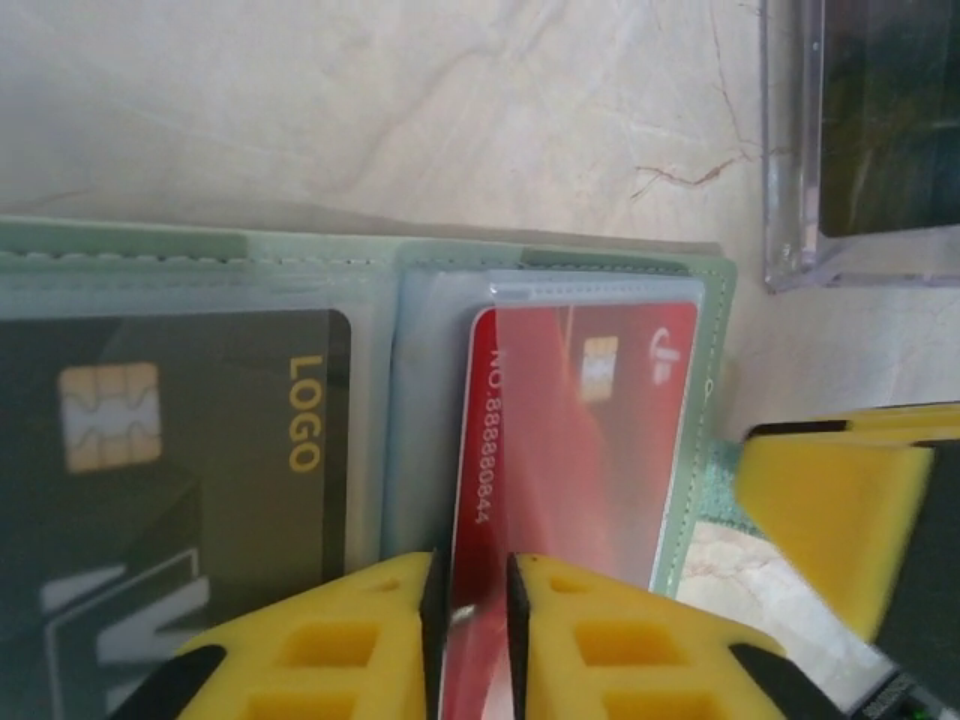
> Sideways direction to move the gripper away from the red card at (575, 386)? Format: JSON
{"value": "left"}
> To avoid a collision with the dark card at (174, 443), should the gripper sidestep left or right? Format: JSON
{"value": "right"}
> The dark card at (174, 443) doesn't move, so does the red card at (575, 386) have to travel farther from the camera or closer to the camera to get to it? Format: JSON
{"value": "closer"}
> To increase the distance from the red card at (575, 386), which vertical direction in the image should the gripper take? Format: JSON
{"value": "down"}
